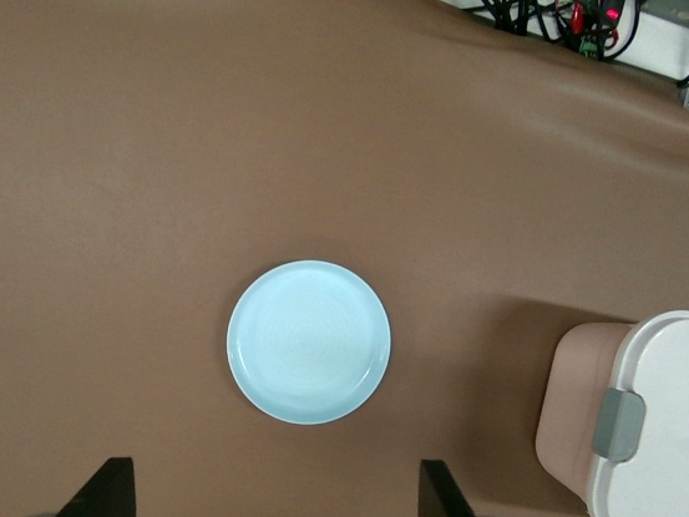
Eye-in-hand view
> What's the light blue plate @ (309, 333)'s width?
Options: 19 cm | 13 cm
19 cm
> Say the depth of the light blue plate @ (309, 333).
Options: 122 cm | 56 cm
56 cm
